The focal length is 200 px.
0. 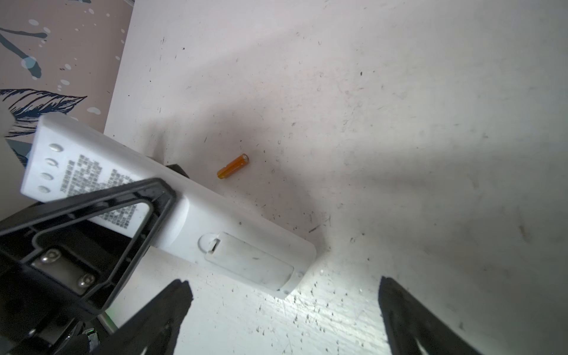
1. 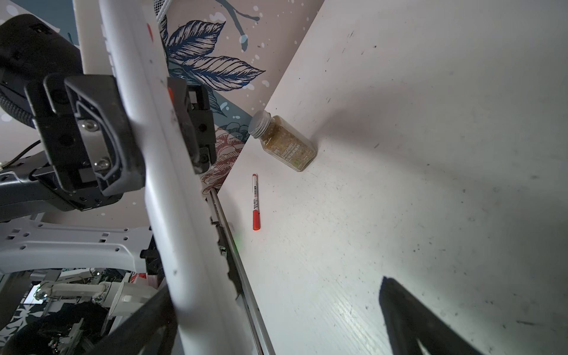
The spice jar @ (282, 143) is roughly 5.5 cm across.
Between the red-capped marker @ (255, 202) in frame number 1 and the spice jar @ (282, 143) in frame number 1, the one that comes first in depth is the spice jar.
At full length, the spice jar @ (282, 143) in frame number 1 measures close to 12.0 cm.
